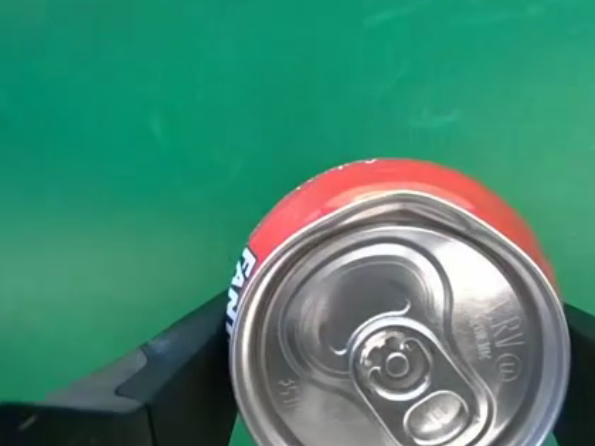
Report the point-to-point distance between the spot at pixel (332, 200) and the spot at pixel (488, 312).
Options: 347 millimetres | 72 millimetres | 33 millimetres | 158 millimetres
33 millimetres
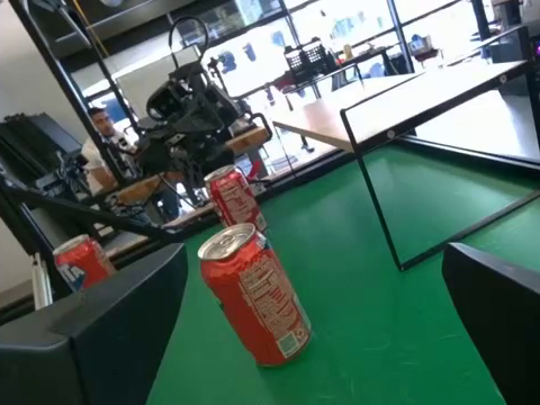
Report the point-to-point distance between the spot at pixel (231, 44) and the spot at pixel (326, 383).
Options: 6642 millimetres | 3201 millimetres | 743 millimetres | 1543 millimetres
3201 millimetres
